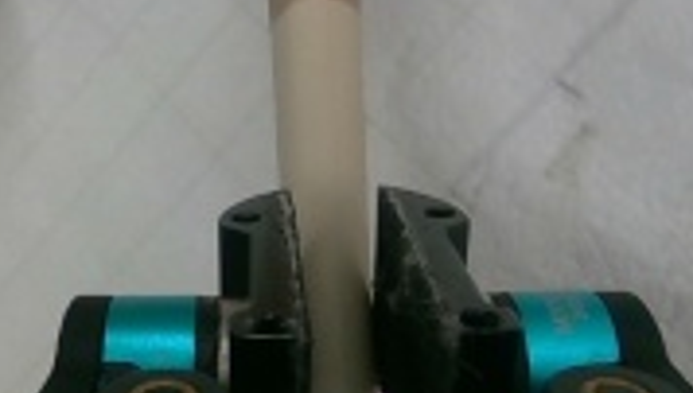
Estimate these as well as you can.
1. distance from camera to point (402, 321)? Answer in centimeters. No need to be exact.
About 9 centimeters.
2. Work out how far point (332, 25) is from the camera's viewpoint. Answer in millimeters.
About 104 millimeters.
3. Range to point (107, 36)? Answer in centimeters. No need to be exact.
About 18 centimeters.
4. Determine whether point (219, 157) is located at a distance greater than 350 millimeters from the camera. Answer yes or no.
No.
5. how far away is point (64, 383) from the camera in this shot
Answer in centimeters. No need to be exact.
About 8 centimeters.
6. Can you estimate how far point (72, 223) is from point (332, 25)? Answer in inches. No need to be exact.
About 3 inches.
